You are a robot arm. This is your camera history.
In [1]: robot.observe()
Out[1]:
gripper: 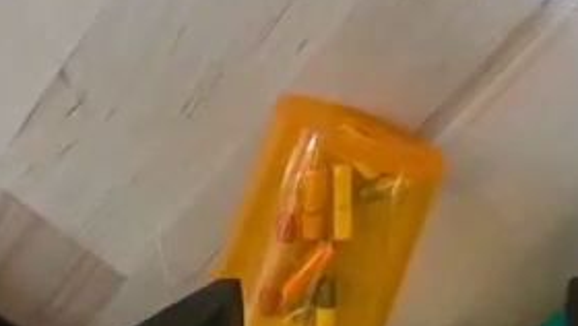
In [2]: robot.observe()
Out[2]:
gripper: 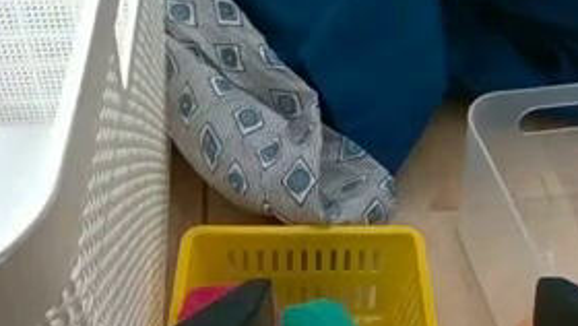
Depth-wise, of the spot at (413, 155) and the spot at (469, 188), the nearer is the spot at (469, 188).
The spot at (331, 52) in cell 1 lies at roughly 16 cm from the camera.
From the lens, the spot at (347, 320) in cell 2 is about 30 cm away.
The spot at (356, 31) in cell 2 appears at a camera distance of 38 cm.
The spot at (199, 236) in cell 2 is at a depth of 32 cm.
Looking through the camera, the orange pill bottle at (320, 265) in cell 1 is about 16 cm away.
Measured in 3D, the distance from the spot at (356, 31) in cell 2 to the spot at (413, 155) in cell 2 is 10 cm.
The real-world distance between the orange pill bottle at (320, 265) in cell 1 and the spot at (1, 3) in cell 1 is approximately 10 cm.
